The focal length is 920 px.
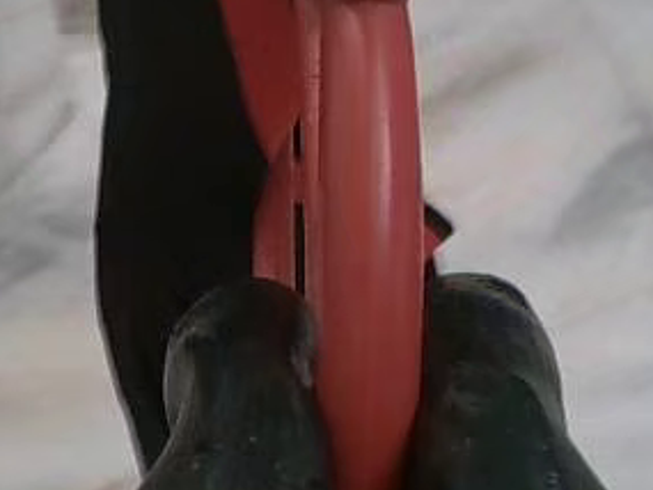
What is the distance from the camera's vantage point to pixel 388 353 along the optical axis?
0.240 feet

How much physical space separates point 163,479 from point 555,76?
3.444 ft

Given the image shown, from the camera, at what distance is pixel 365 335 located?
0.073 metres

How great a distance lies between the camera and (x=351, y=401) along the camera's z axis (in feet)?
0.237

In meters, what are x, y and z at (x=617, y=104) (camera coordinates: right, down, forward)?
(0.316, -0.152, 1.037)

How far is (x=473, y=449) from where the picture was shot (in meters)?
0.068

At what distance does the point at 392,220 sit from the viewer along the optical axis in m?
0.075

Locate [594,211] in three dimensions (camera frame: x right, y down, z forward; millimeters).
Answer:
(273, -33, 966)

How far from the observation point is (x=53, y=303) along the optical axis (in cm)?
92.6

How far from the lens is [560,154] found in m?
1.005

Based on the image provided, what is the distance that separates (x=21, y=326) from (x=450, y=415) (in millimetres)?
903

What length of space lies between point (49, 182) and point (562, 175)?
55.2cm

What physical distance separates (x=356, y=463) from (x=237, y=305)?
0.020 m

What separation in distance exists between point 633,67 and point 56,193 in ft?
2.149

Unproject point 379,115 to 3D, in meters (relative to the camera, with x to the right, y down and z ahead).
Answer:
(0.004, -0.011, 0.078)

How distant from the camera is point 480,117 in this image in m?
1.037

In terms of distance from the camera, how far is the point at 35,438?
85.5cm

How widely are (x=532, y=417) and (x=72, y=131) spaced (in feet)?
3.384
